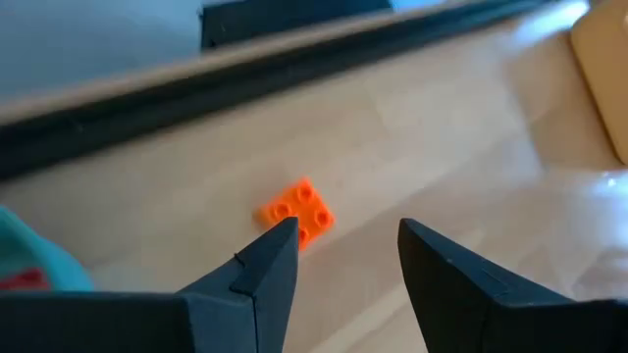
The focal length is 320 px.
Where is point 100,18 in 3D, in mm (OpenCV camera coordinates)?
(-124, -92, 180)

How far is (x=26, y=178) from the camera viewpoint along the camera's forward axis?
147 millimetres

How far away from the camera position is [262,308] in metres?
0.07

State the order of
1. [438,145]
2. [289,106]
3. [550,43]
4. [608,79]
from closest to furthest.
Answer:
[289,106] → [438,145] → [608,79] → [550,43]

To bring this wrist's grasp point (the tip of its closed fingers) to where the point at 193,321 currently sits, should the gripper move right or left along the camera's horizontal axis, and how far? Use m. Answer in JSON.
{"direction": "left", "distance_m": 0.025}

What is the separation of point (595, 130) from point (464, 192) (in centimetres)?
22.9

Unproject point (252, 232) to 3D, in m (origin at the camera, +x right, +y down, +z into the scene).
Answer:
(-0.037, 0.031, 0.185)

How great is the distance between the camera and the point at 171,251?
6.53 inches

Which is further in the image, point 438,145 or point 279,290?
point 438,145

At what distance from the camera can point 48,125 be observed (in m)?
0.15

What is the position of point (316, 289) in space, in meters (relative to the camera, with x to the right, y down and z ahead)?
(0.000, 0.067, 0.194)

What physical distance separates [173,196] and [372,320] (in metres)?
0.14

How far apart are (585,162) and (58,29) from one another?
466 millimetres

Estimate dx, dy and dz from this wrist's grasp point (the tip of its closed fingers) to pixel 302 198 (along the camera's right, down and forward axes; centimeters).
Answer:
(-1.8, -0.8, 7.1)

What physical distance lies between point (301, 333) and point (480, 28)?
31.7 centimetres

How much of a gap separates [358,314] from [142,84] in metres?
0.18

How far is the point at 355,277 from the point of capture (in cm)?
20.6

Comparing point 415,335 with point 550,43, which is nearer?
point 415,335

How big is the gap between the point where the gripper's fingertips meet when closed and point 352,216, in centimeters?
10.6

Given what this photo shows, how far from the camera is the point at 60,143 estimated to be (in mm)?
147

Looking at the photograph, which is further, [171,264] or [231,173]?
[231,173]

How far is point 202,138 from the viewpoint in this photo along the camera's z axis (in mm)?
184

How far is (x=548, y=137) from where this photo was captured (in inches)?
12.66

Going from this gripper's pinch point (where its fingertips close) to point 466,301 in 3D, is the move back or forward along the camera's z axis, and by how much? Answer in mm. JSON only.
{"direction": "back", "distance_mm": 44}

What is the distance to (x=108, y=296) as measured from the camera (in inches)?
1.43

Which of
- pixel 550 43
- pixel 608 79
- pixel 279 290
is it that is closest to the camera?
pixel 279 290

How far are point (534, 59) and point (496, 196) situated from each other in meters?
0.18
